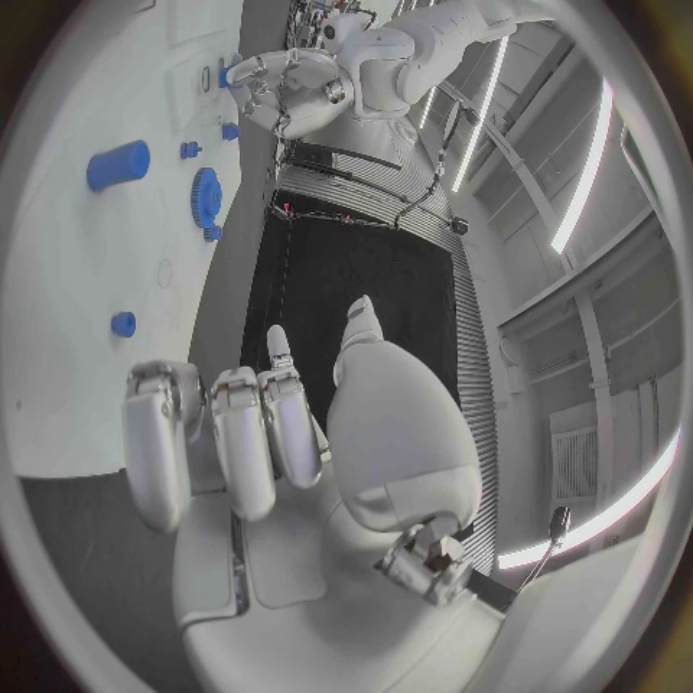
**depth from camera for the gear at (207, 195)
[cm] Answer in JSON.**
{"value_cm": 16.9}

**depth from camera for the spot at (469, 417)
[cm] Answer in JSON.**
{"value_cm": 104.7}

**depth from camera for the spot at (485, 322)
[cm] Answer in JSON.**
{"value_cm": 127.5}

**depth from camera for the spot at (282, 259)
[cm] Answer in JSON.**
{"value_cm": 85.5}

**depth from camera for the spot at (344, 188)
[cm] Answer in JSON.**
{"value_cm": 90.8}

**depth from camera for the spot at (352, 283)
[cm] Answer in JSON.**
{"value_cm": 92.9}

